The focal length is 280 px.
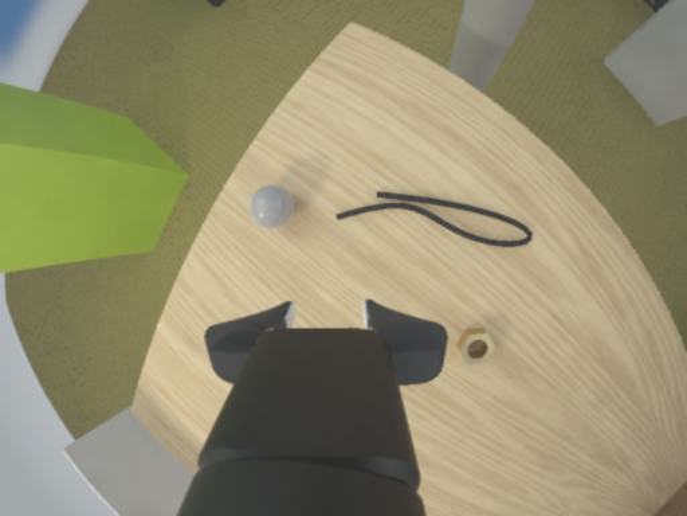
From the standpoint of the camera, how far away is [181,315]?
32.4cm

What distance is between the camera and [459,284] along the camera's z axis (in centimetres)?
25.3

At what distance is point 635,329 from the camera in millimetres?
208

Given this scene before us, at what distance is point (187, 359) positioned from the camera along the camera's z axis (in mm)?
332

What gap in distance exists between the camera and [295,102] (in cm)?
26.6

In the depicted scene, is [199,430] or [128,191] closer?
[199,430]

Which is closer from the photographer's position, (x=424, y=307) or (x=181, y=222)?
(x=424, y=307)

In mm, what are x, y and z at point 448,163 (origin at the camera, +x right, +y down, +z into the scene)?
(100, -90, 243)

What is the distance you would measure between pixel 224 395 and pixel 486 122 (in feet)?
1.470

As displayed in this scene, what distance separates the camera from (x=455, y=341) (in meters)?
0.259

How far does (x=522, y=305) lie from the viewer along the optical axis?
0.241 metres

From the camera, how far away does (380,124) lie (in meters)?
0.252

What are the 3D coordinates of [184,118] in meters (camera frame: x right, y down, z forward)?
(-0.733, -0.640, 1.043)

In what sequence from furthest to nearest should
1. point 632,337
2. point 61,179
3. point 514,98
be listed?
1. point 514,98
2. point 61,179
3. point 632,337

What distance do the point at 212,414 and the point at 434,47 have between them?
4.065ft

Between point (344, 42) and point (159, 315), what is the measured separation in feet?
4.636

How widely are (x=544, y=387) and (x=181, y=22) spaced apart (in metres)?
2.031

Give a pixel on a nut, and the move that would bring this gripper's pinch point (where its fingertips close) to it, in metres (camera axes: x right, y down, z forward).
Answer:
(478, 354), offset (0.142, 0.069, 0.098)

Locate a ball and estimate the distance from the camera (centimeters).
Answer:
(271, 206), 23.9 centimeters
